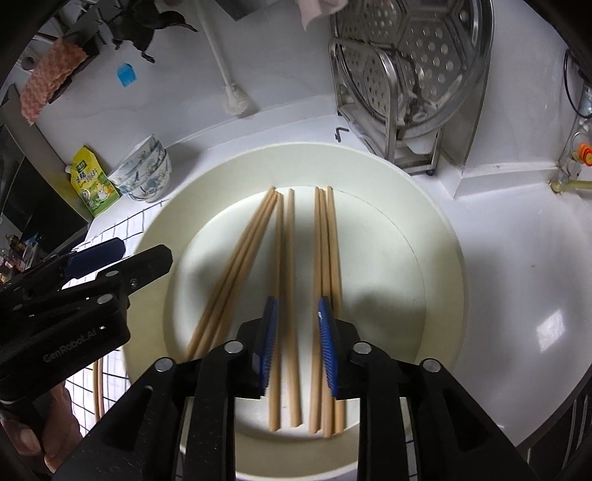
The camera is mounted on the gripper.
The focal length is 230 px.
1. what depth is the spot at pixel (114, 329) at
6.4 cm
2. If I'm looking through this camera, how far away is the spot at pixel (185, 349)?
19.1 cm
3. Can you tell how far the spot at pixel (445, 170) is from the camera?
24.1 cm
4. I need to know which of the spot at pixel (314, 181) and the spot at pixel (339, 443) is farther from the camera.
The spot at pixel (314, 181)
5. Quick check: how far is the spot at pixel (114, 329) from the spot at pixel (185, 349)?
14.9 cm
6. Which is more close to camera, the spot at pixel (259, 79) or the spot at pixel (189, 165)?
The spot at pixel (259, 79)
